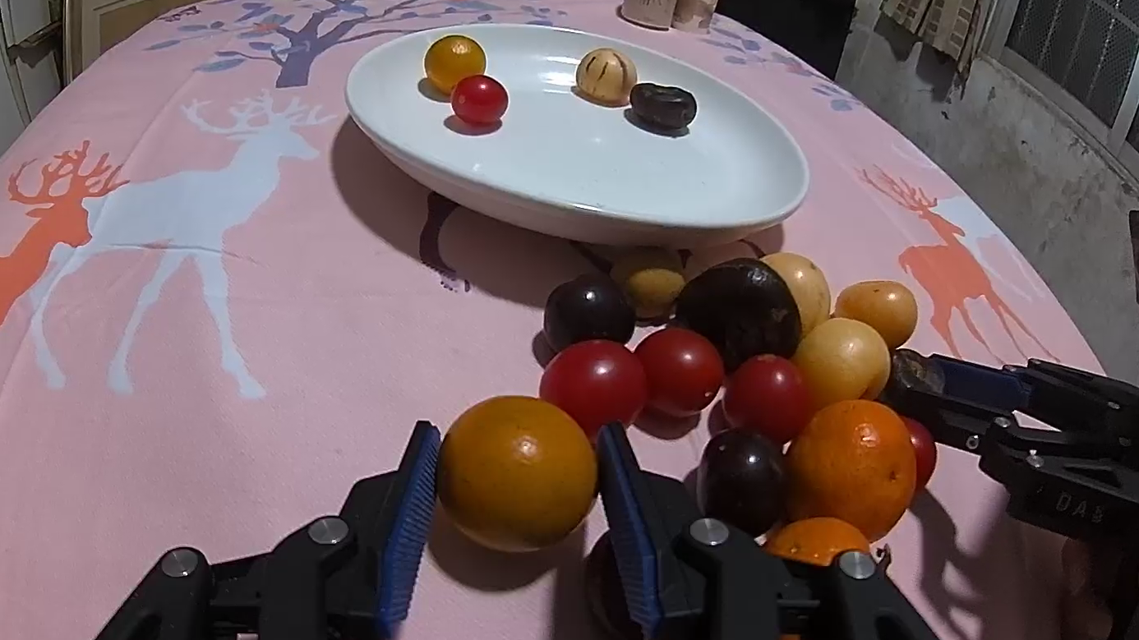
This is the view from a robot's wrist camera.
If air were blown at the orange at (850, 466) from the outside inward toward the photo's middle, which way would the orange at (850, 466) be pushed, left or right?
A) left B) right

A

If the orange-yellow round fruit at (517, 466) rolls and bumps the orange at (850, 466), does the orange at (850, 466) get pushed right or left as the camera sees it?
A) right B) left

A

